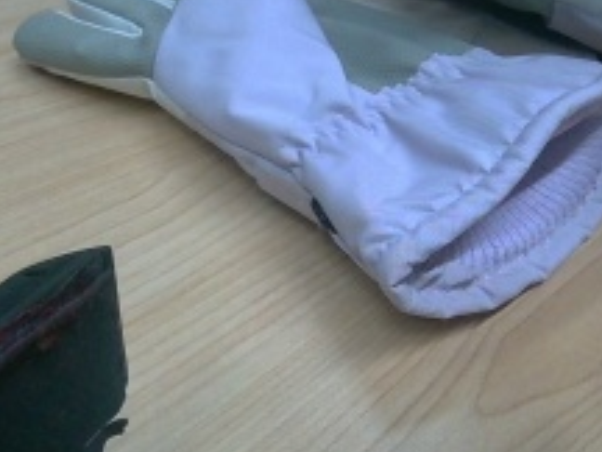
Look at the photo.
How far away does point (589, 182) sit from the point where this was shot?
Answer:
17.7 cm
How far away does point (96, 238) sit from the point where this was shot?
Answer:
19.0 cm
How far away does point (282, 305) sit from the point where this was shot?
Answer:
16.4 cm
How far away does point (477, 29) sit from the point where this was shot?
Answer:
26.6 cm
